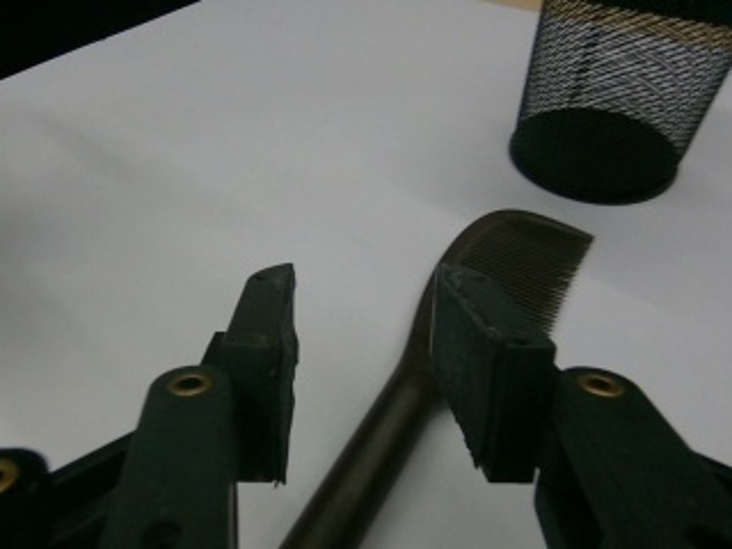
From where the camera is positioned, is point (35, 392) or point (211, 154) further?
point (211, 154)

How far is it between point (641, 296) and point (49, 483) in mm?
217

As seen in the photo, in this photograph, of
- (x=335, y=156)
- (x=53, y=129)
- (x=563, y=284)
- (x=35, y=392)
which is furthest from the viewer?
(x=53, y=129)

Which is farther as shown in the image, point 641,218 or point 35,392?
point 641,218

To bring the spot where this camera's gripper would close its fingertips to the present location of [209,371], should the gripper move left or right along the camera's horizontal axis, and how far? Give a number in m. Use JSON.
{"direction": "left", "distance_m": 0.022}

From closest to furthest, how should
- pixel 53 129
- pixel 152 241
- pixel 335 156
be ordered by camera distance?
pixel 152 241
pixel 335 156
pixel 53 129

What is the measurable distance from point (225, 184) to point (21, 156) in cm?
14.4

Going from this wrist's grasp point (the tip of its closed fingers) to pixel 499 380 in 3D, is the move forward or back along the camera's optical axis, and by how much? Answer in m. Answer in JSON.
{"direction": "back", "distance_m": 0.038}

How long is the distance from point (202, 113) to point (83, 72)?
13.6cm

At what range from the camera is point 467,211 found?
0.251m

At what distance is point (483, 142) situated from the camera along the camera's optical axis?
29.2cm

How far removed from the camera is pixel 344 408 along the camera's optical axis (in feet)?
0.587

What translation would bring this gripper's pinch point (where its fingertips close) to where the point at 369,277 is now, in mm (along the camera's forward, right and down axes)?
(109, 2, -5)

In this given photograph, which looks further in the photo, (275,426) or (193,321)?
(193,321)

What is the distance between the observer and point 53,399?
0.594 ft

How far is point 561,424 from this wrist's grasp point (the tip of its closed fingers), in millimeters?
53

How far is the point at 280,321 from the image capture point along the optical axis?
0.264ft

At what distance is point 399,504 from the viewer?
0.157 m

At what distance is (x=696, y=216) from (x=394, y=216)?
0.461 ft

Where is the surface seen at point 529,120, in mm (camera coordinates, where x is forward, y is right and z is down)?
(254, 80, -77)

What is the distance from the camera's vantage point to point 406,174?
10.72 inches

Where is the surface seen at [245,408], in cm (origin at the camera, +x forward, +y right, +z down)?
(7.3, -1.8, 2.0)

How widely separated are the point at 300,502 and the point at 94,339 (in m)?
0.112

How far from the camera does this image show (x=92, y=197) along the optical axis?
26.5cm

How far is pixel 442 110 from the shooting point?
317mm

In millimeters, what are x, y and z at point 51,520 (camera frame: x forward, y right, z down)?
(57, -39, 30)

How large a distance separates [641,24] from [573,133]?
5.1 cm
